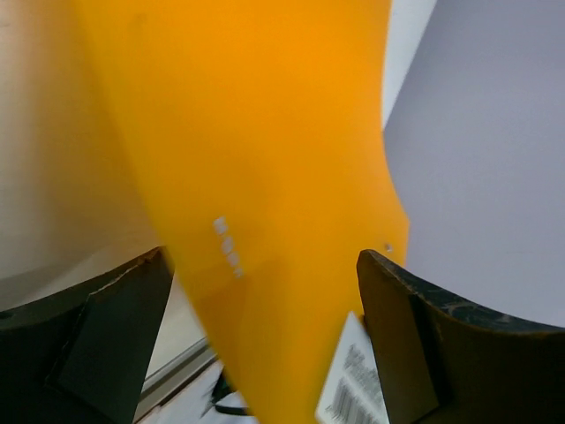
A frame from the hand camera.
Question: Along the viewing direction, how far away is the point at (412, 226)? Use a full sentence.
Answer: The range from the camera to the point at (412, 226) is 61.6 centimeters.

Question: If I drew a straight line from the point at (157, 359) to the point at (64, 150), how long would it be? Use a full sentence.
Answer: The real-world distance between the point at (157, 359) and the point at (64, 150) is approximately 17.6 centimeters.

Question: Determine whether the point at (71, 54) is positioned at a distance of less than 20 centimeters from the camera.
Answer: yes

